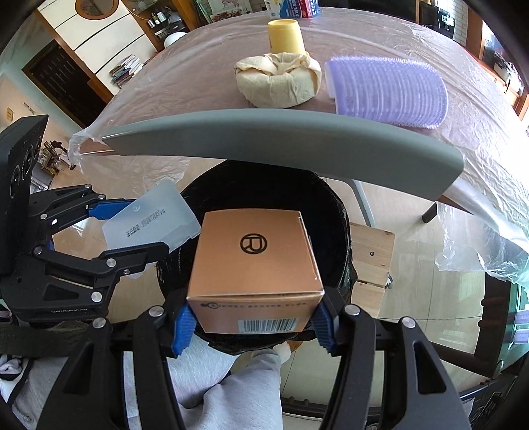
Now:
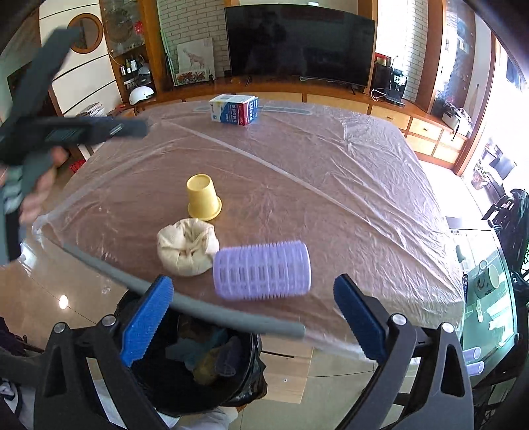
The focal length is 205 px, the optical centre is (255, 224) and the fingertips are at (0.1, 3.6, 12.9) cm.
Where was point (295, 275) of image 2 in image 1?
[434, 98]
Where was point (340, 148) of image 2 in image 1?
[414, 39]
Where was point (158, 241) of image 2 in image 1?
[238, 69]
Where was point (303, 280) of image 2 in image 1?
[441, 107]
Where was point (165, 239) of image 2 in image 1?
[247, 64]
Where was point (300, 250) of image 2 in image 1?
[434, 74]
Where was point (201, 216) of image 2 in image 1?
[289, 51]
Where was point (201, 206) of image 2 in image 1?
[288, 41]
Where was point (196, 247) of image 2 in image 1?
[294, 65]
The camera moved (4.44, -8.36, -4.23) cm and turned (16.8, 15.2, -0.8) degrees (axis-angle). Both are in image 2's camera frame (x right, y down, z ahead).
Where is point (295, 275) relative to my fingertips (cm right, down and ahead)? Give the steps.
In image 1: (434, 98)
Lens distortion: too large to triangulate
Depth ≈ 14.0 cm
Right of the camera ≈ 2.9 cm
Down from the camera ≈ 3.7 cm
From the fingertips = (right, down, depth) - fingertips = (2.9, 3.7, 14.0) - (0.1, 3.6, 12.9) = (2.8, 0.1, 1.1) cm
Between the fingers? maybe
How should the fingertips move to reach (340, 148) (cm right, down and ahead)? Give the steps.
In image 1: (414, 39)
Lens distortion: too large to triangulate
Depth ≈ 28.7 cm
Right of the camera ≈ 13.5 cm
Down from the camera ≈ -12.0 cm
From the fingertips = (right, down, depth) - fingertips = (13.5, -12.0, 28.7) - (0.1, 3.6, 12.9) = (13.4, -15.6, 15.8) cm
Between the fingers? no
